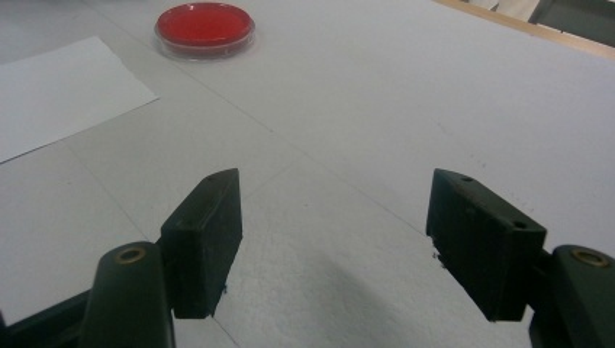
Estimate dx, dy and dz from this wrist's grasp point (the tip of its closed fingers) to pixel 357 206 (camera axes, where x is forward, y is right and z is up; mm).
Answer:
(49, 17, -10)

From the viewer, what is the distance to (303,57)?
10.22 inches

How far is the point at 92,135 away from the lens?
0.183 meters

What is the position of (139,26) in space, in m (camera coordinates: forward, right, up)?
(0.277, -0.148, 0.130)

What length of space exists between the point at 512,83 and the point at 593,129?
65 mm

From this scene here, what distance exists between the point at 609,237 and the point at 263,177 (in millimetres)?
178

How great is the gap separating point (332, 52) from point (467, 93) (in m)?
0.112

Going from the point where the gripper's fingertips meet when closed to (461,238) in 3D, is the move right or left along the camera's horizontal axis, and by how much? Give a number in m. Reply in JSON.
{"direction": "right", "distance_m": 0.032}

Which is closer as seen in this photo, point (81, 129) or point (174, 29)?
point (81, 129)

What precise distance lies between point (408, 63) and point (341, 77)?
0.066 meters

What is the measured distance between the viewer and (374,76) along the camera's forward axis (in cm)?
24.7

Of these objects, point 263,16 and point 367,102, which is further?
point 263,16

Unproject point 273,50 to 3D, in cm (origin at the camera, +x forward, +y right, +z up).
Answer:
(26.5, -2.8, 10.4)

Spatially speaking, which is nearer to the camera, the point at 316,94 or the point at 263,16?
the point at 316,94

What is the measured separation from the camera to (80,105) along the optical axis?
200mm

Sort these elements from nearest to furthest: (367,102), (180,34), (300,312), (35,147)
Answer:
(300,312) → (35,147) → (367,102) → (180,34)

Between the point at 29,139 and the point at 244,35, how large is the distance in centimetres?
15.9

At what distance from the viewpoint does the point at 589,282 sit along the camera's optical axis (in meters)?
0.056

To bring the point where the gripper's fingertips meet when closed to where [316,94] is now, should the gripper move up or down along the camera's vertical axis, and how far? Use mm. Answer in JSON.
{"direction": "up", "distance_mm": 63}

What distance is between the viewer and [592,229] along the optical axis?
0.160 m

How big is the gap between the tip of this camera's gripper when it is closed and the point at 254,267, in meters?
0.052

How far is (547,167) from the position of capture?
0.622ft

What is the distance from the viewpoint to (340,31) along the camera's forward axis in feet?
0.974

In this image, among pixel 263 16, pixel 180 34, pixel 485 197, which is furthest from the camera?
pixel 263 16

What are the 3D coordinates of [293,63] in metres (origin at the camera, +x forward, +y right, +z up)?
(0.252, -0.011, 0.089)

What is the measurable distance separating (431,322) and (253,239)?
0.269 feet

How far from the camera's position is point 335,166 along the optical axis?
0.179 meters
